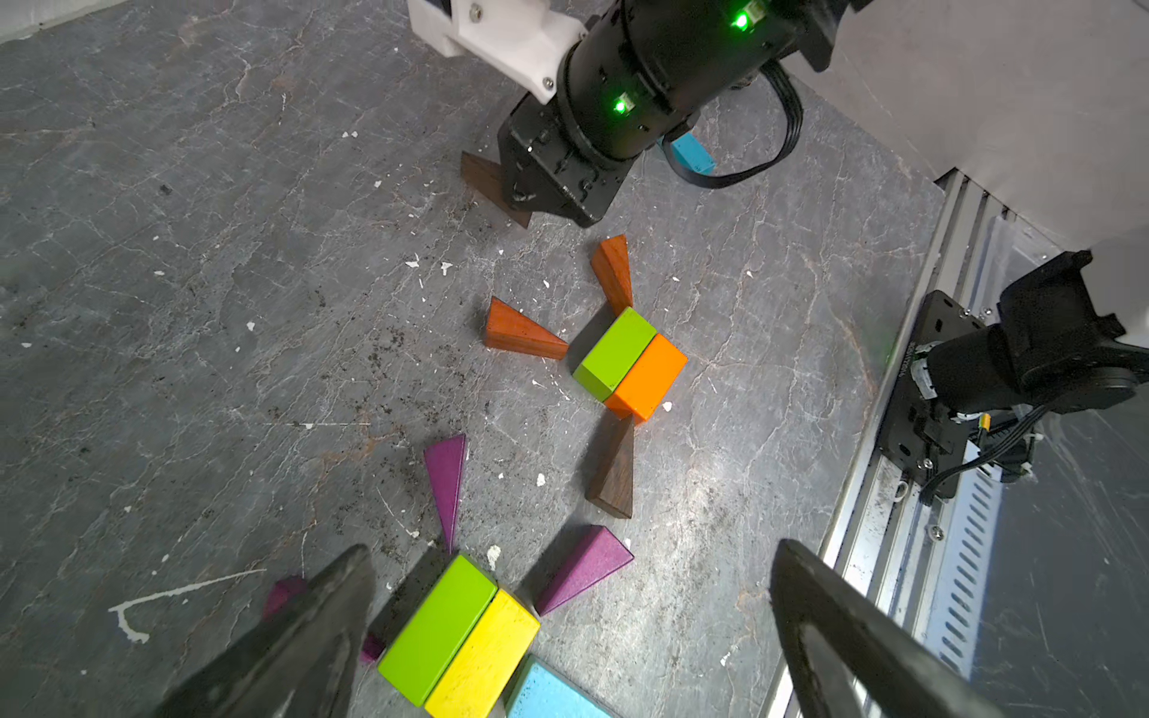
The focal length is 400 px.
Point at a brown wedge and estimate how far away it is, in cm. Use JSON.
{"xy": [616, 474], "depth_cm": 25.7}
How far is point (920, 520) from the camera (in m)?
0.326
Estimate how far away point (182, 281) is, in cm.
26.9
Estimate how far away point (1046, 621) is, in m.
0.319
